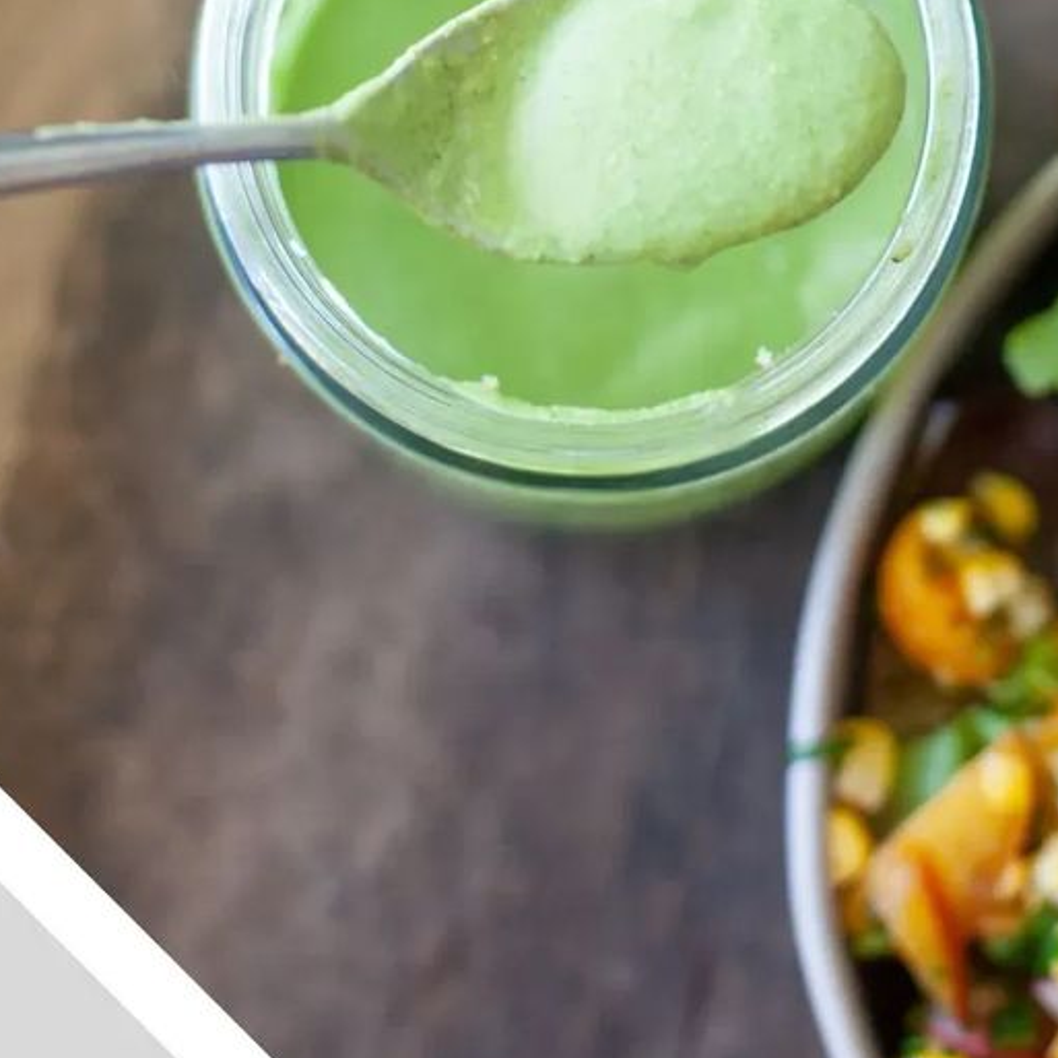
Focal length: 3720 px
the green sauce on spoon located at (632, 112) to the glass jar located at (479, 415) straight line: 34 mm
